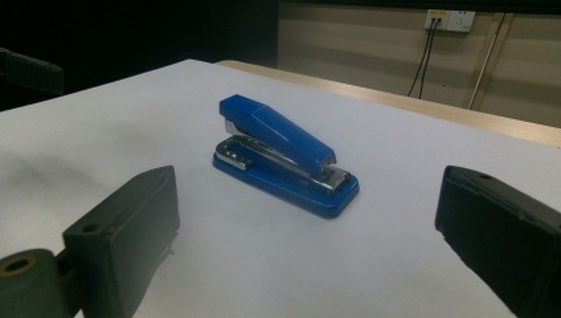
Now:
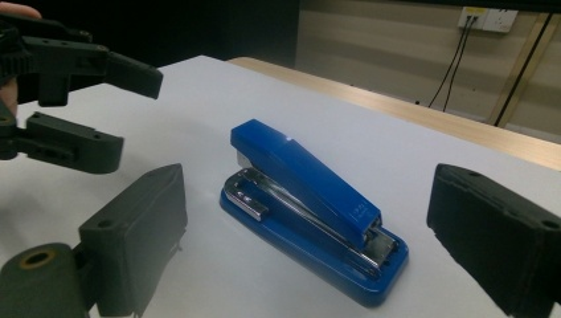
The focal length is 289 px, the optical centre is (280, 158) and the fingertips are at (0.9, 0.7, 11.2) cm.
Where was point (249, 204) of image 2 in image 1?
[236, 159]
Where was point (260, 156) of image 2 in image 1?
[243, 118]
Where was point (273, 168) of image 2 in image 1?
[252, 127]
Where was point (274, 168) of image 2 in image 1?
[253, 127]
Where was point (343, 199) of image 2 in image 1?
[305, 143]
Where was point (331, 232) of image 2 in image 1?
[299, 171]
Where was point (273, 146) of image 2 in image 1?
[252, 110]
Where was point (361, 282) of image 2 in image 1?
[321, 201]
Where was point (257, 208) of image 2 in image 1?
[242, 161]
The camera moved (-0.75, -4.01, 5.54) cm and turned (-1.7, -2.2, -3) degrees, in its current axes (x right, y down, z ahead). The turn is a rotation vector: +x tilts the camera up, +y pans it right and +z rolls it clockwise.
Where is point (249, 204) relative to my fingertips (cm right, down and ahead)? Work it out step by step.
Match in image 1: (236, 159)
Lens distortion: small
Corrected for the turn = (236, 159) rotated by (1.7, 2.2, 3) degrees = (248, 148)
Parallax in y = 148 - 204 = -56 px
Pixels from centre = 148 - 158 = -10 px
Depth = (focal length × move down - pixels from centre × move ahead) / parallax = (289 × (-4.01) - (-10) × 5.54) / (-56) = (-1158.89 - (-55.4)) / (-56) = -1103.49 / (-56) = 19.7 cm
Right of the camera = (x - centre x) × depth / focal length = (249 - 280) × 19.7 / 289 = -2.1 cm
Down from the camera = (y - centre y) × depth / focal length = (204 - 158) × 19.7 / 289 = 3.1 cm
From the fingertips = (right, down, depth) - fingertips = (-2.1, 3.1, 19.7) - (0.9, 0.7, 11.2) = (-3.0, 2.4, 8.5) cm
If I closed now, would that point be between the fingertips? no
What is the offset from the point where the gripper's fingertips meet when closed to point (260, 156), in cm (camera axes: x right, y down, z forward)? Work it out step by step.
Match in image 1: (243, 118)
Lens distortion: small
Corrected for the turn = (243, 118) rotated by (1.7, 2.2, 3) degrees = (256, 108)
Parallax in y = 108 - 156 = -48 px
Pixels from centre = 108 - 158 = -50 px
Depth = (focal length × move down - pixels from centre × move ahead) / parallax = (289 × (-4.01) - (-50) × 5.54) / (-48) = (-1158.89 - (-277)) / (-48) = -881.89 / (-48) = 18.4 cm
Right of the camera = (x - centre x) × depth / focal length = (260 - 280) × 18.4 / 289 = -1.3 cm
Down from the camera = (y - centre y) × depth / focal length = (156 - 158) × 18.4 / 289 = -0.1 cm
From the fingertips = (right, down, depth) - fingertips = (-1.3, -0.1, 18.4) - (0.9, 0.7, 11.2) = (-2.2, -0.8, 7.2) cm
If I closed now, would that point be between the fingertips? no
